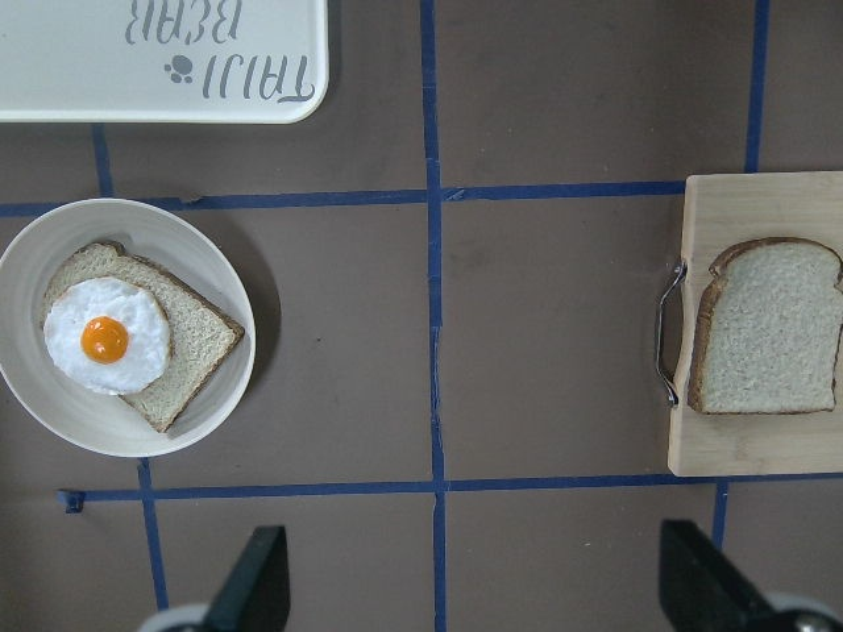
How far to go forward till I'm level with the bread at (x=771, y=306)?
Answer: approximately 30.0 cm
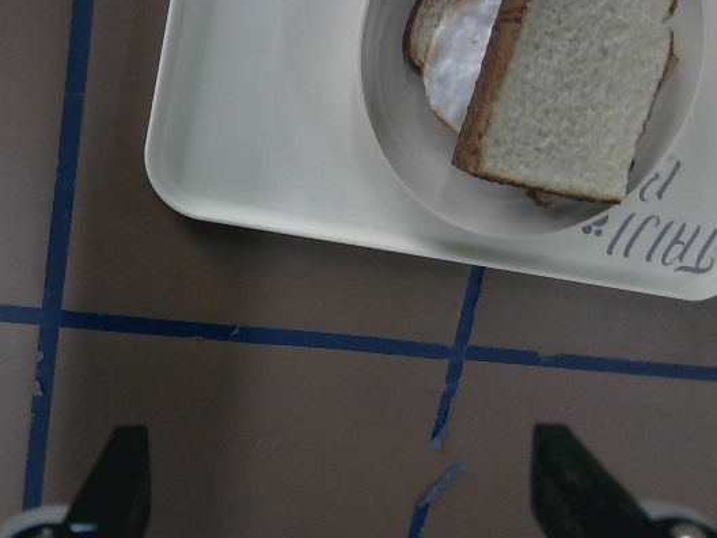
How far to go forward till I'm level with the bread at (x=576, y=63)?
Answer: approximately 16.1 cm
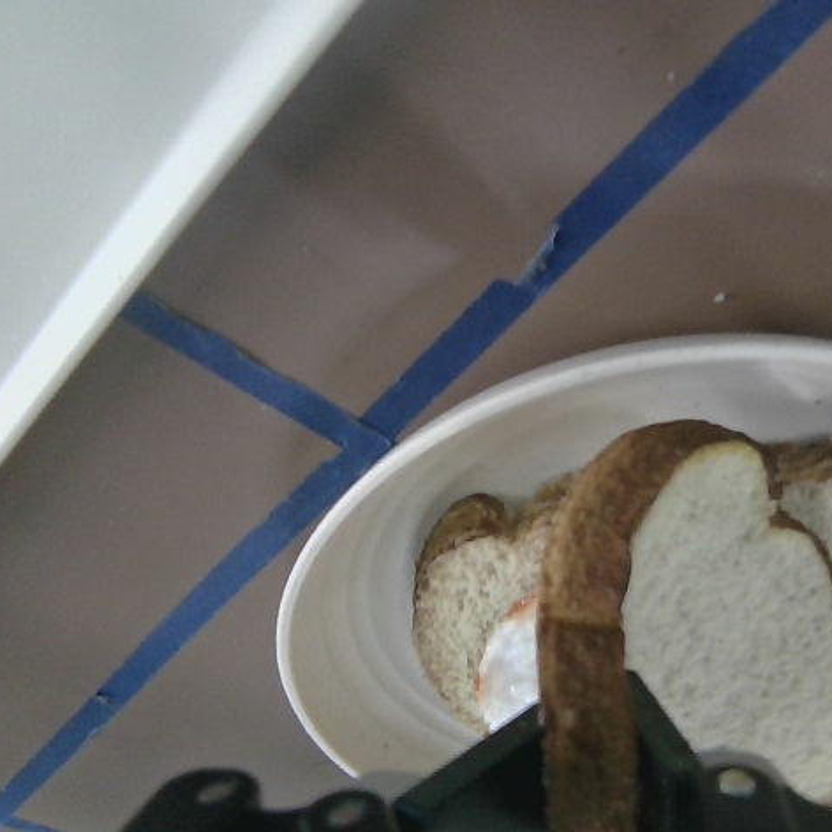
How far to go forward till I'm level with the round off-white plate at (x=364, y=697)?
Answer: approximately 6.7 cm
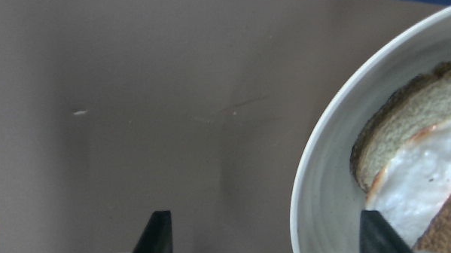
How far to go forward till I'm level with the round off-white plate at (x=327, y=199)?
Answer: approximately 1.9 cm
